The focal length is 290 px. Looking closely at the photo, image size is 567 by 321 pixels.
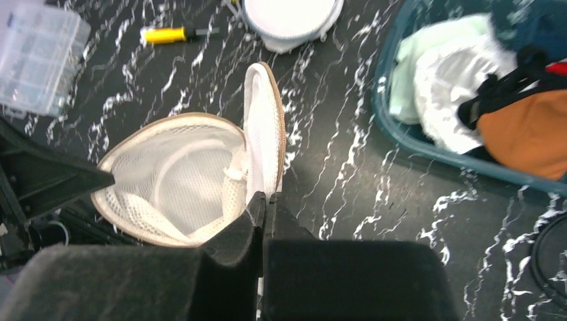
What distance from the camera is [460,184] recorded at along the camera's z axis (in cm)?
43.3

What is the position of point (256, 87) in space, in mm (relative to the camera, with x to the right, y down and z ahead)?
(-17, -47, 180)

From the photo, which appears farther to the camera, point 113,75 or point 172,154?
point 113,75

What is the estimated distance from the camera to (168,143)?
0.314 metres

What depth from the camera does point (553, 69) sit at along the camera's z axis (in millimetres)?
332

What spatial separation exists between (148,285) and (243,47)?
0.537m

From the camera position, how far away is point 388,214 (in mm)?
444

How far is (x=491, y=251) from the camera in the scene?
41.6 centimetres

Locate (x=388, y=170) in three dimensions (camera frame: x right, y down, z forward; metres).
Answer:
(0.164, 0.010, 0.452)

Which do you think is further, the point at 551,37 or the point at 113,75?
the point at 113,75

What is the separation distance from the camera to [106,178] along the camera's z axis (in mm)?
294

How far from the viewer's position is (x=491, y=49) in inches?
15.03

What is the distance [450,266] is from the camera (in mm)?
421

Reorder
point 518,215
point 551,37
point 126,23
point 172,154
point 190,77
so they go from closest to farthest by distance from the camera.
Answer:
point 172,154
point 551,37
point 518,215
point 190,77
point 126,23

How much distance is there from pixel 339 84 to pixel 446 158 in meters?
0.206

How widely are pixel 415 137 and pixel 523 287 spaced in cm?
25.6

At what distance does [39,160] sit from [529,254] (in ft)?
1.959

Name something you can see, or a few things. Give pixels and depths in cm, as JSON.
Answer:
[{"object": "teal bin", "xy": [386, 80], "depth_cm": 38.8}, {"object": "bra", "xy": [175, 175], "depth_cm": 32.6}]
